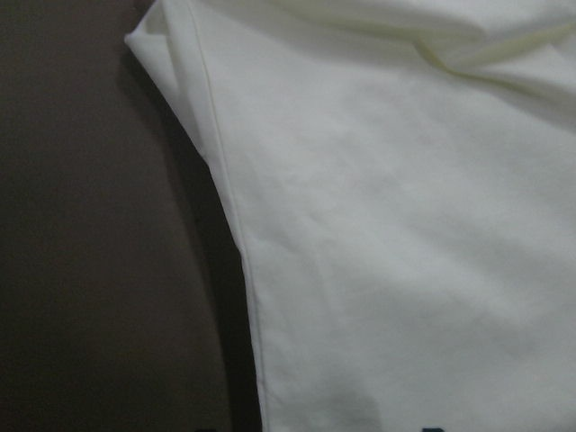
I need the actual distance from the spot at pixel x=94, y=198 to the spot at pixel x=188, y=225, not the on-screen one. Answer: Approx. 43 mm
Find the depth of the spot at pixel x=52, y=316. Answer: Approx. 172 mm
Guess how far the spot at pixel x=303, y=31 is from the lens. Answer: Approx. 217 mm
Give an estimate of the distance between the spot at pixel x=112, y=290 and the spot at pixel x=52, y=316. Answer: Approx. 25 mm
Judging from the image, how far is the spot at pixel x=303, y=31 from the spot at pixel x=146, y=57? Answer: Approx. 80 mm
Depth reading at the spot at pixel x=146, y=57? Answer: Approx. 199 mm
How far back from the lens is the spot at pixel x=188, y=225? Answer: Approx. 187 mm
